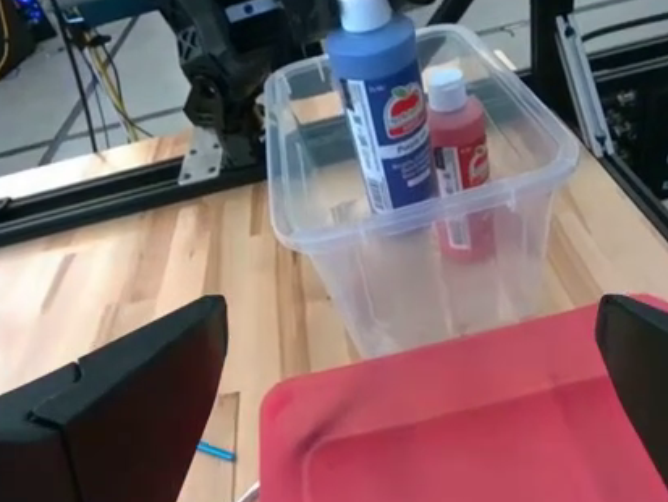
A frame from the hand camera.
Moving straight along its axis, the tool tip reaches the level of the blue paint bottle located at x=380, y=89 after 186 millimeters.
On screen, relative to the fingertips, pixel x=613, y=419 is lower.
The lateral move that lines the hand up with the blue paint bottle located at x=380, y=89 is 4 millimeters to the left.
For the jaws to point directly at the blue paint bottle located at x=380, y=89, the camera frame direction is up.
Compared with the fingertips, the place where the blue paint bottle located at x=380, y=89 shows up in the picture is higher.
